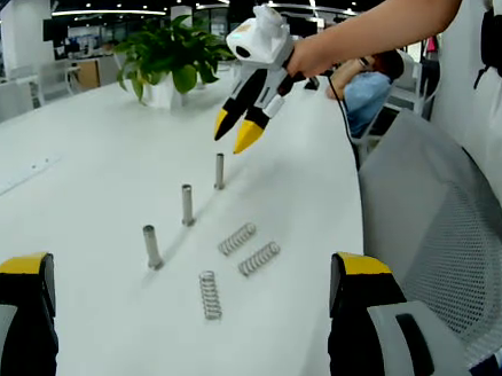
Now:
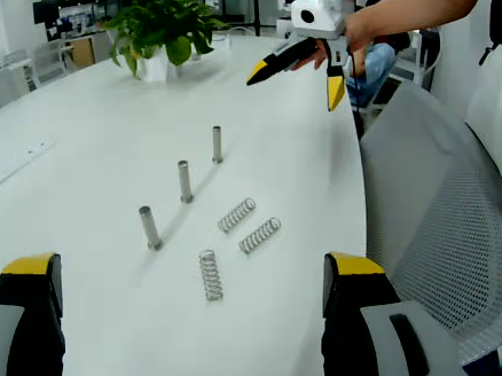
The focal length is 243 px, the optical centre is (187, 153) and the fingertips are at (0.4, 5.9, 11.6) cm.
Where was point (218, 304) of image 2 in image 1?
[216, 323]
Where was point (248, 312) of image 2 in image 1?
[246, 331]
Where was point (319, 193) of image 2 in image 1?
[318, 220]
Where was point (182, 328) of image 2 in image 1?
[180, 345]
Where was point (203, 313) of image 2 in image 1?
[201, 332]
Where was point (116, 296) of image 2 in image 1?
[114, 310]
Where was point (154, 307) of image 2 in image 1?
[152, 324]
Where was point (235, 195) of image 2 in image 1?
[236, 220]
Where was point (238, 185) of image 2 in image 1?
[240, 210]
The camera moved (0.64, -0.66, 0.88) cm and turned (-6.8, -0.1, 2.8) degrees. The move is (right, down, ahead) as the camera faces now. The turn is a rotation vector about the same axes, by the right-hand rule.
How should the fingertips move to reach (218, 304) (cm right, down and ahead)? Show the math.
Same point in image 1: (216, 323)
Lens distortion: too large to triangulate
Depth by eye ≈ 19.0 cm
Right of the camera ≈ 2.8 cm
Down from the camera ≈ 13.8 cm
Offset = (right, down, depth) − fingertips = (2.8, 13.8, 19.0) − (0.4, 5.9, 11.6) = (2.4, 7.9, 7.4) cm
Would the fingertips close on that exact spot? no
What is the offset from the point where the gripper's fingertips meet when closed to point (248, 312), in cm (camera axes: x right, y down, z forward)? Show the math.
Same point in image 1: (246, 331)
Lens distortion: too large to triangulate
Depth by eye ≈ 18.0 cm
Right of the camera ≈ 5.5 cm
Down from the camera ≈ 14.4 cm
Offset = (right, down, depth) − fingertips = (5.5, 14.4, 18.0) − (0.4, 5.9, 11.6) = (5.1, 8.5, 6.4) cm
Would the fingertips close on that exact spot? no
